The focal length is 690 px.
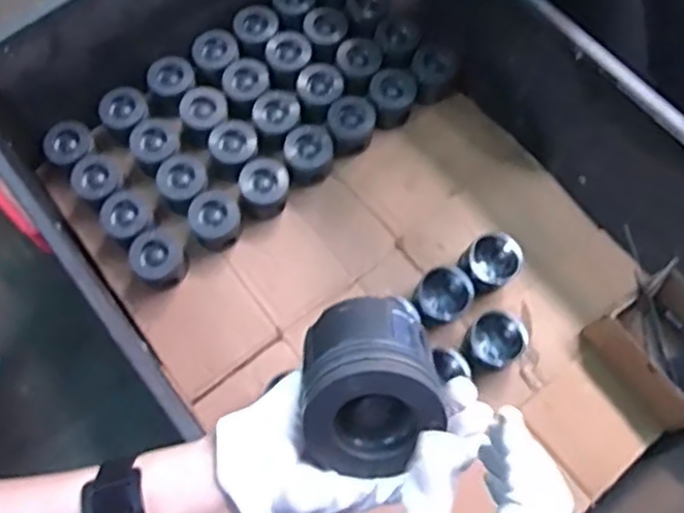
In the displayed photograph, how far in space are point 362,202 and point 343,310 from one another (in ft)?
2.588

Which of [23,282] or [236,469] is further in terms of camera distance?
[23,282]

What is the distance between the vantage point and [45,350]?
1.498 metres

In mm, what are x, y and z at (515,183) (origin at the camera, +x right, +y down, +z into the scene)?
(312, -136, 1278)

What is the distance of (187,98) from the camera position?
120.8 centimetres

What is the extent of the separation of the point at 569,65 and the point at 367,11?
400 mm

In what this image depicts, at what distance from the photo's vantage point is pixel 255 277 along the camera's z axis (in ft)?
3.934

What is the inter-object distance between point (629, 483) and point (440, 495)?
825 mm

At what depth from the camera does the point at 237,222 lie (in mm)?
1157

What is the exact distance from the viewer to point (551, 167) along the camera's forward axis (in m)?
1.284

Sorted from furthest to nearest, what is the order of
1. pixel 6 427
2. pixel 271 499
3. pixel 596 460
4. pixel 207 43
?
pixel 6 427 > pixel 207 43 > pixel 596 460 > pixel 271 499

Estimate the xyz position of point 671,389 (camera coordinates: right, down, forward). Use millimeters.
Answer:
(478, 192, 1063)

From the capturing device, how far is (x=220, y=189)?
3.980 feet

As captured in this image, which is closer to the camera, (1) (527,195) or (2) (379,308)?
(2) (379,308)

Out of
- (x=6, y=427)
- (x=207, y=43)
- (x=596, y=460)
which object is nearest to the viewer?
(x=596, y=460)

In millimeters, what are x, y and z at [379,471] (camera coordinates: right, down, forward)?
(22, 130, 429)

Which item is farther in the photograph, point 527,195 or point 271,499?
point 527,195

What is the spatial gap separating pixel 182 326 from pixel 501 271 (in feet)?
1.766

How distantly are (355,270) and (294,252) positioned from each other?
0.112m

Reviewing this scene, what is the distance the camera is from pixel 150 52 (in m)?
1.206

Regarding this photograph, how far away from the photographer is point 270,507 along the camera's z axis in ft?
1.358

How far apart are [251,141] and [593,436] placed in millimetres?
742

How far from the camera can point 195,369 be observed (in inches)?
45.46
